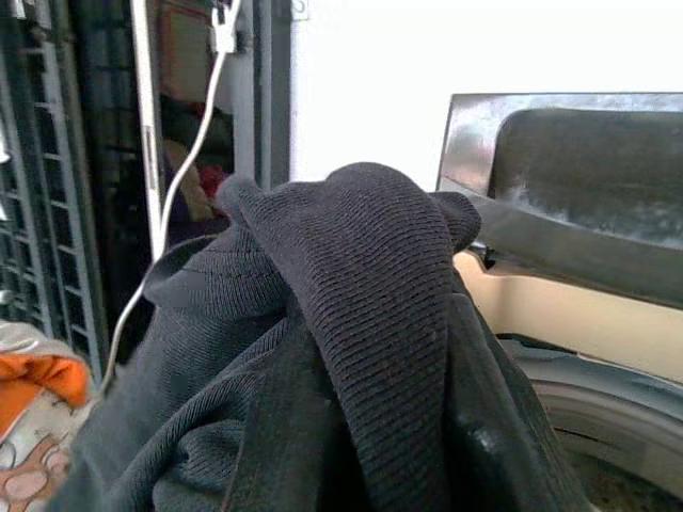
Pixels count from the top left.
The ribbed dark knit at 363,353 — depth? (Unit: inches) 2.3 inches.
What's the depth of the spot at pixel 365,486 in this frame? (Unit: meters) 0.057 meters.
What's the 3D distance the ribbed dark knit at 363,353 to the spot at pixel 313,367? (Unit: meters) 0.009 meters.
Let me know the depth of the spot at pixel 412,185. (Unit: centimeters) 7.7 centimeters.
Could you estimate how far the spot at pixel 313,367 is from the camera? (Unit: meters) 0.062 meters.
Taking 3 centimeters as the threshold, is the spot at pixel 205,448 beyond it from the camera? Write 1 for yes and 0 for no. 1
